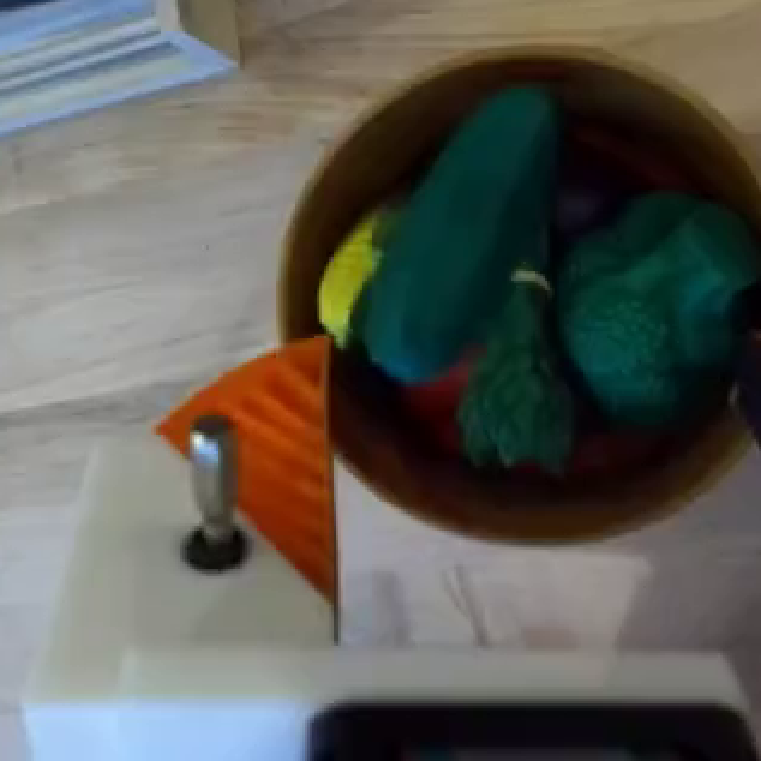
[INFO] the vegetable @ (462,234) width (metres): 0.036
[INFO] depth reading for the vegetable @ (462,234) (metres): 0.241
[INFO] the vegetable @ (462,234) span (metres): 0.089
